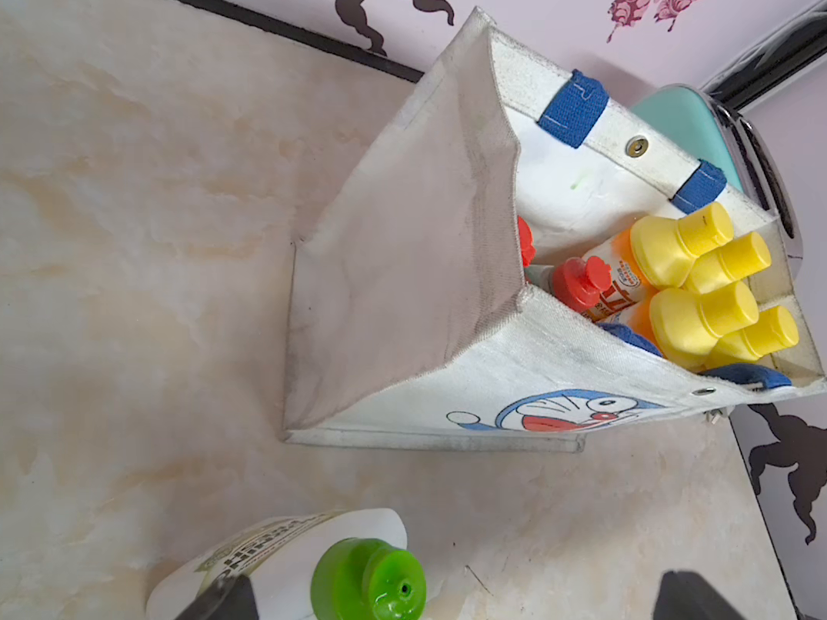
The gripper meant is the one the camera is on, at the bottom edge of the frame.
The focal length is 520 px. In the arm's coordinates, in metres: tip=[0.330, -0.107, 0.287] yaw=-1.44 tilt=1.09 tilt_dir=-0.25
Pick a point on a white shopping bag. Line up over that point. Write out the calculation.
White shopping bag: pixel (438, 355)
Where the gripper would land: (173, 611)
Error right in the image ≈ 0.060 m
Error up in the image ≈ 0.099 m
Image right, in the arm's axes = (cos(yaw), sin(yaw)) = (cos(-1.44), sin(-1.44)) = (0.130, -0.991)
Image up, in the arm's axes = (-sin(yaw), cos(yaw)) = (0.991, 0.130)
Move = error right × image right + error up × image up = 0.060 × (0.130, -0.991) + 0.099 × (0.991, 0.130) = (0.106, -0.047) m
Target = tip + move = (0.330, -0.107) + (0.106, -0.047) = (0.436, -0.154) m
Distance to move = √(0.106² + (-0.047)²) = 0.116 m
Already lined up (within 0.02 m)? 0.116 ≥ 0.02, so no
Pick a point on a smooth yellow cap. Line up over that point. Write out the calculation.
Smooth yellow cap: pixel (669, 242)
Where the gripper would land: (173, 611)
Error right in the image ≈ 0.229 m
Error up in the image ≈ 0.210 m
Image right, in the arm's axes = (cos(yaw), sin(yaw)) = (cos(-1.44), sin(-1.44)) = (0.130, -0.991)
Image up, in the arm's axes = (-sin(yaw), cos(yaw)) = (0.991, 0.130)
Move = error right × image right + error up × image up = 0.229 × (0.130, -0.991) + 0.210 × (0.991, 0.130) = (0.238, -0.200) m
Target = tip + move = (0.330, -0.107) + (0.238, -0.200) = (0.568, -0.307) m
Distance to move = √(0.238² + (-0.200)²) = 0.311 m
Already lined up (within 0.02 m)? 0.311 ≥ 0.02, so no
